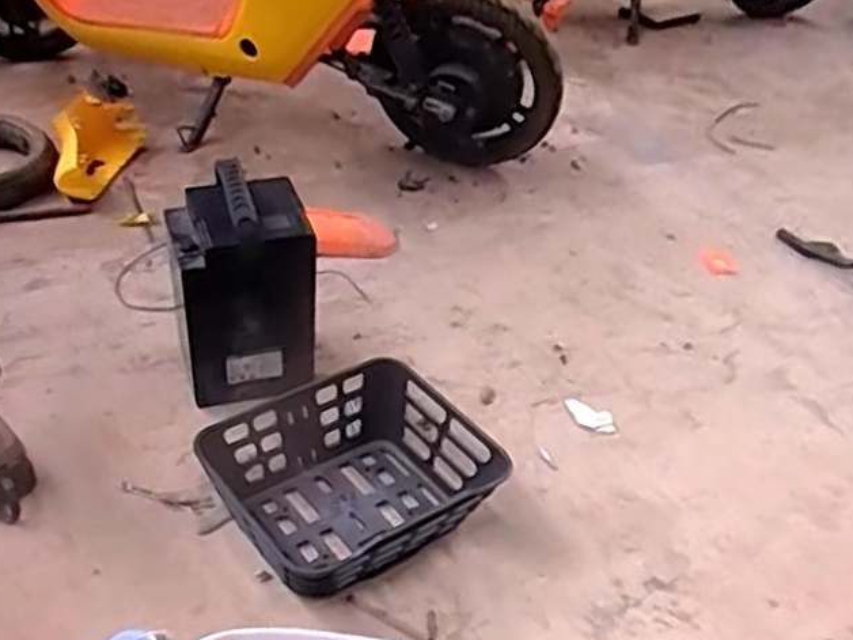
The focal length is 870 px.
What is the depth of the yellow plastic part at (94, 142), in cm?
159.7
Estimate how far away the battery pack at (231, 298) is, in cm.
120.1
